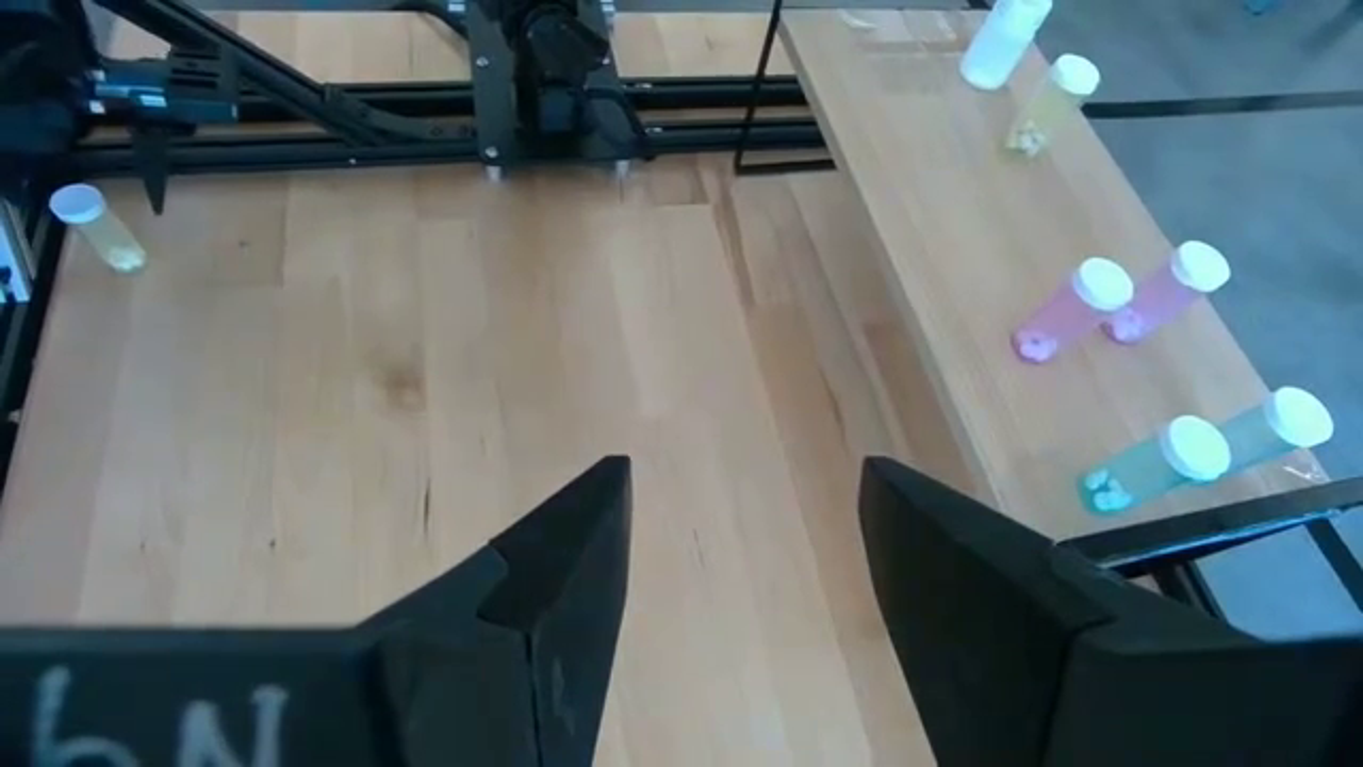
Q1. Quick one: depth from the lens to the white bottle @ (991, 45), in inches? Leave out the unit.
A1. 18.0

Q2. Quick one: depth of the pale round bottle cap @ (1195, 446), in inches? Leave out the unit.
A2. 11.3

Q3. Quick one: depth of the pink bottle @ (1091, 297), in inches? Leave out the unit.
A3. 12.7

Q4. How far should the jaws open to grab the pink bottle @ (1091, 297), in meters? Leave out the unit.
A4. 0.026

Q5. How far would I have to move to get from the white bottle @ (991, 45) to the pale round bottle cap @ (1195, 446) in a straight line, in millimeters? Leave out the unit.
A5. 303

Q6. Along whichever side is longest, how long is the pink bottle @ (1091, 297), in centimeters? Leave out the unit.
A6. 6.5

